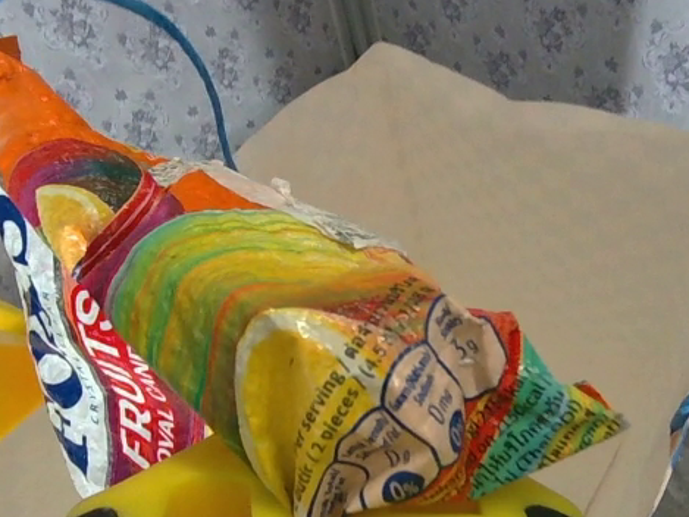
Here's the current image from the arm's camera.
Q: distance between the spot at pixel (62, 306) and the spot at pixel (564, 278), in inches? 9.9 in
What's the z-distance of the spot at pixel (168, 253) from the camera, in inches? 3.0 in
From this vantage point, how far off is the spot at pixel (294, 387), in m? 0.061 m
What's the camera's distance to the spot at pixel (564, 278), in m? 0.300 m
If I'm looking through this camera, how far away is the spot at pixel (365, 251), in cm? 7.8 cm
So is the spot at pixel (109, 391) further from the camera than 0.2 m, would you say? No
